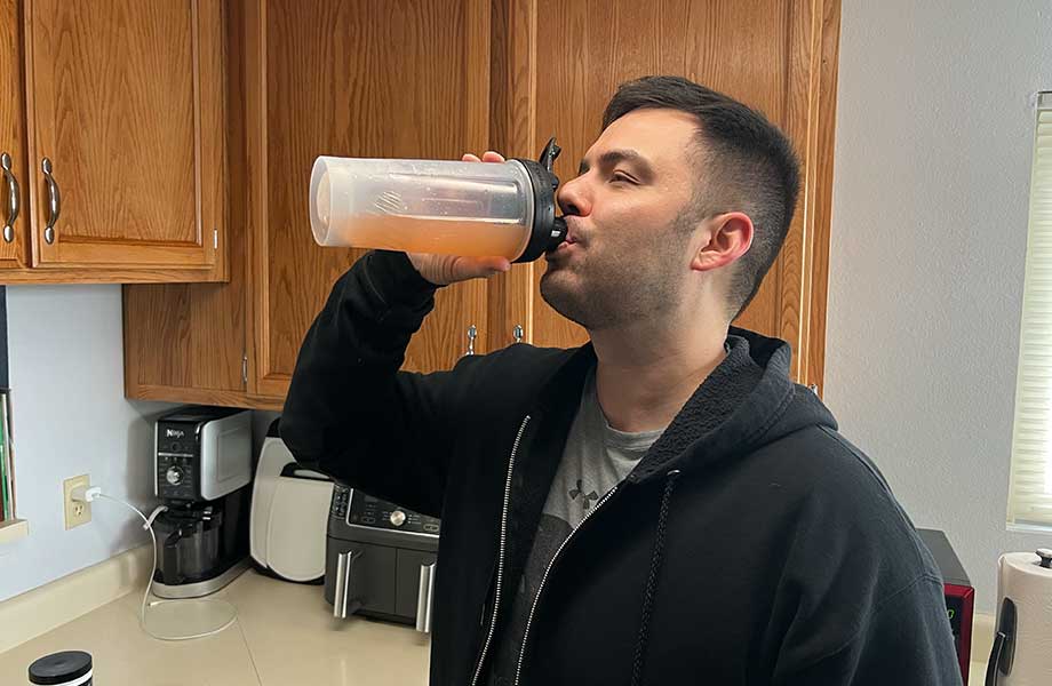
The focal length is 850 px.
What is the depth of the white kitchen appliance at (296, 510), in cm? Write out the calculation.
Opposite edges: (278, 419), (262, 570)
Actual size ≈ 37.2 cm
Apparent size = √((278 - 262)² + (570 - 419)²) = 152 px
Depth = focal length · actual size / apparent size = 850 · 37.2 / 152 = 208.0 cm
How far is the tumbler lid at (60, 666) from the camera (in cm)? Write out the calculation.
Opposite edges: (28, 668), (92, 668)
Actual size ≈ 9.2 cm
Apparent size = 92 - 28 = 64 px
Depth = focal length · actual size / apparent size = 850 · 9.2 / 64 = 122.2 cm
